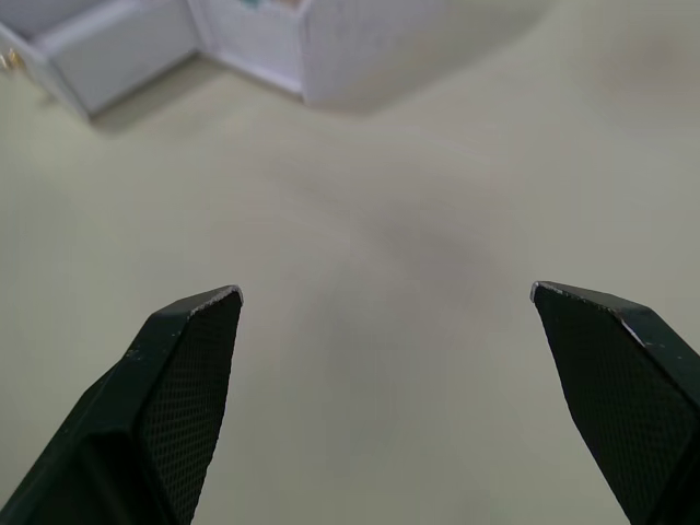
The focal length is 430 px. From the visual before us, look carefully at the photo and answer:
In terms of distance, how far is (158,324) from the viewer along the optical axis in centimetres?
7.2

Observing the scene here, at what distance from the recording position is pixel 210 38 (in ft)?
1.101

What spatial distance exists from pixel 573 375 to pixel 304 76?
263mm

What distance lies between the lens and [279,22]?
0.278 m

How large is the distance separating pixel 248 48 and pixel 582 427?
32.0 cm

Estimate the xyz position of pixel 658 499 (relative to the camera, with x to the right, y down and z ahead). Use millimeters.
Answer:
(45, 34, 62)

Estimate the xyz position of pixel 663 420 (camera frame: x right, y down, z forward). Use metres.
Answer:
(0.045, 0.023, 0.061)

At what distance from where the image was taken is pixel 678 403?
5.9cm

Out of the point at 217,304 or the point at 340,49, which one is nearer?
the point at 217,304

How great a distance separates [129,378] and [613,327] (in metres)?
0.077

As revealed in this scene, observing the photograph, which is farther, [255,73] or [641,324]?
[255,73]

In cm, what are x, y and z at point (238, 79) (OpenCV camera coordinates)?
(-8.4, -14.1, 33.4)

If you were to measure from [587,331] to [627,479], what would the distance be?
0.081ft

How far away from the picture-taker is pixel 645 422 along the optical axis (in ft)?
0.210

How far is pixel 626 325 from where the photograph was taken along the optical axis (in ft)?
0.229

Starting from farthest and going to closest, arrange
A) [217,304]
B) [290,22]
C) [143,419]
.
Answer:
[290,22], [217,304], [143,419]

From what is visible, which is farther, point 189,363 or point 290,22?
point 290,22

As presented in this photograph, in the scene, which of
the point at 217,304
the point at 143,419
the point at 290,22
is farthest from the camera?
the point at 290,22

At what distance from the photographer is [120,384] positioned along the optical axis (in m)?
0.060

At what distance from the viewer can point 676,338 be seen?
6.7cm

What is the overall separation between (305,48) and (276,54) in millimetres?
30

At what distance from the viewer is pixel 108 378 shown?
6.1 cm

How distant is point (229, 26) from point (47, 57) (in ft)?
0.402
